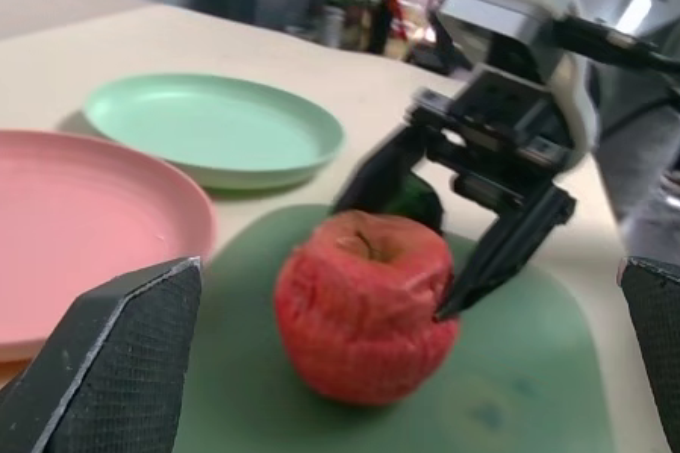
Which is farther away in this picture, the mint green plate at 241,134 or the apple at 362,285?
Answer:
The mint green plate.
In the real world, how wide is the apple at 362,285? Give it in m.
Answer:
Roughly 0.064 metres.
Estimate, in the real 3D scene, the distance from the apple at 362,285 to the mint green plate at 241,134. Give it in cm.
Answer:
Roughly 28.8 centimetres.
